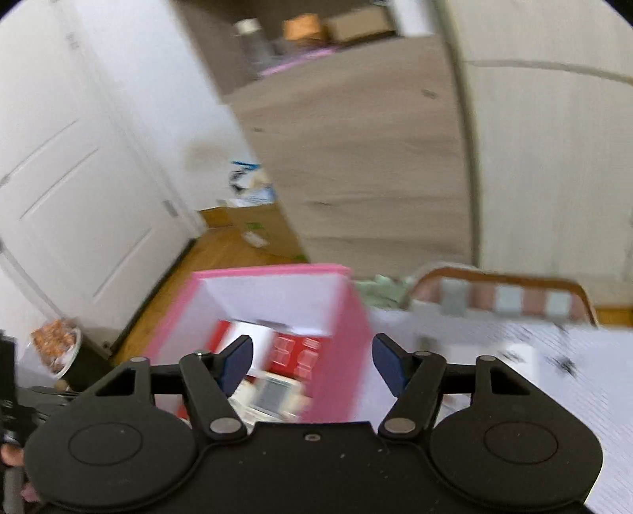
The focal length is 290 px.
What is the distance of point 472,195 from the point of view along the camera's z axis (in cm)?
48.5

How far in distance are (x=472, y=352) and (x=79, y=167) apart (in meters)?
1.41

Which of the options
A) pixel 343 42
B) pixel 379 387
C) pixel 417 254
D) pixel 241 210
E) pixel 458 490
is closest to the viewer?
pixel 458 490

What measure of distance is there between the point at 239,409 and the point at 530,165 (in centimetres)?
54.3

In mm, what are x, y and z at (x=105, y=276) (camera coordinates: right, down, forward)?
(-904, 15, 1054)

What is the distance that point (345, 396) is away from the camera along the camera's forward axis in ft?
0.83

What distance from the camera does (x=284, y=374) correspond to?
317mm

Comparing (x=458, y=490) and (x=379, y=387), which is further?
(x=379, y=387)

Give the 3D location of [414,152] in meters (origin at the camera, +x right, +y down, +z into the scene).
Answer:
(0.180, -0.215, 0.470)

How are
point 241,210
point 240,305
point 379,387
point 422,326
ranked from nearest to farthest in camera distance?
point 379,387, point 422,326, point 240,305, point 241,210

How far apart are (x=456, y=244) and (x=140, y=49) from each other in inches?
53.38

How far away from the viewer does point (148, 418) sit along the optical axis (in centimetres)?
5.4

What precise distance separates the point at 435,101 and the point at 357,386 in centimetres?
42.9

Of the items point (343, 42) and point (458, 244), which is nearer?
point (343, 42)

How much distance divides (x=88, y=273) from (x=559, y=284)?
5.175 feet

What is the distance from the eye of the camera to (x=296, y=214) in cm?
72.0

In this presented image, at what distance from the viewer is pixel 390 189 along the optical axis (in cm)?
55.2

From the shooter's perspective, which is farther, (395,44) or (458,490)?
(395,44)

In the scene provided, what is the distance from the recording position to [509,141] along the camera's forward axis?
1.139 ft

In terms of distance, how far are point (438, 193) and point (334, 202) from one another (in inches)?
9.19

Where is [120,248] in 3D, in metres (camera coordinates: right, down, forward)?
(-0.864, -0.110, 1.114)

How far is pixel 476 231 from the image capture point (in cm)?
52.1

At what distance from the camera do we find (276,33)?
22.41 inches
